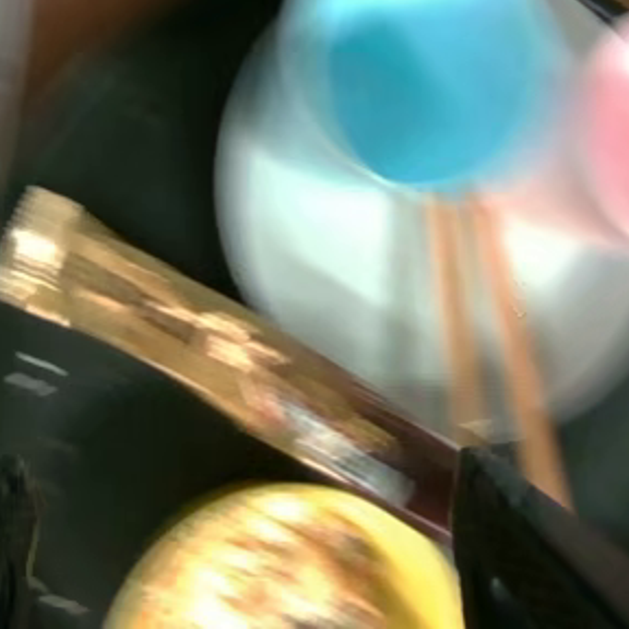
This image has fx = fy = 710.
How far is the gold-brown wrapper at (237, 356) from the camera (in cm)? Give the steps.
True size ~ 3.5 cm
Edges: (212, 402), (258, 318)
Size in pixels = sqrt((258 - 212)**2 + (402 - 318)**2) = 96 px
Depth = focal length * true size / size in pixels = 710 * 3.5 / 96 = 25.9 cm
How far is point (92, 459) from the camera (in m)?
0.27
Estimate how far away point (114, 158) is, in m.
0.27
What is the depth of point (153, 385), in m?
0.27
